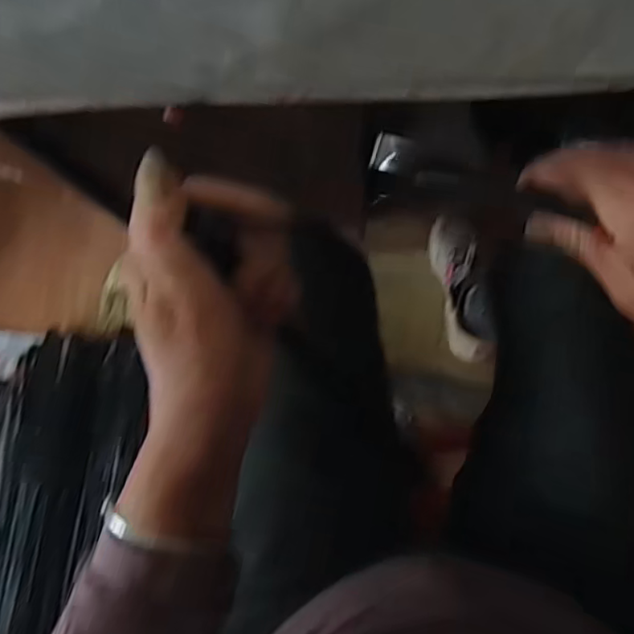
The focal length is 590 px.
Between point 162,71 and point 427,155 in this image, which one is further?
point 427,155

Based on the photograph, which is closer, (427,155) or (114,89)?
(114,89)

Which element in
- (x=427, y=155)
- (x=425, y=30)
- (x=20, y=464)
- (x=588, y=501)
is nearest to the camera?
(x=425, y=30)

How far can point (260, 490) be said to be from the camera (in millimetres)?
476

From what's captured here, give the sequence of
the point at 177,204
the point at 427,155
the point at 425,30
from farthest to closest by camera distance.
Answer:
the point at 427,155
the point at 425,30
the point at 177,204

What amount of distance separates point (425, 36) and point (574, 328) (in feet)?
0.952

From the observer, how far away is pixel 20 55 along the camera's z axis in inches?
13.81

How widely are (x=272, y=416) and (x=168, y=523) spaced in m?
0.227

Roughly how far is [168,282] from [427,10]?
0.221 metres

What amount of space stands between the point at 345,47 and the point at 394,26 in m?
0.031

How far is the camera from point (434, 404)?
1.091 meters

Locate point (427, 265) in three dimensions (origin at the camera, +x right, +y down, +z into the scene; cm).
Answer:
(20.6, -9.7, 107.5)

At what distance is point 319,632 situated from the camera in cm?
38.6

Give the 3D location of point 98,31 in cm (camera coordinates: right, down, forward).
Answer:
(-13.5, -17.6, 35.1)

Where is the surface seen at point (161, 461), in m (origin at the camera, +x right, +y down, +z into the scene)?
(-0.066, 0.060, 0.270)

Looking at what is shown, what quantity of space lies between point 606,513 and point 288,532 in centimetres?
24.2

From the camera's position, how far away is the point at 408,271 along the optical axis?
3.533 feet

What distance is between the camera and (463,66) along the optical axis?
0.331 metres

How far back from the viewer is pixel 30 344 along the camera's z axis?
113.6cm

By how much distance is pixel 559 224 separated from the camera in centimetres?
26.4

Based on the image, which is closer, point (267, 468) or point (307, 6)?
point (307, 6)

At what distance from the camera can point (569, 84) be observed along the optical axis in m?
0.323

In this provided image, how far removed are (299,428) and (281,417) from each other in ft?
0.075
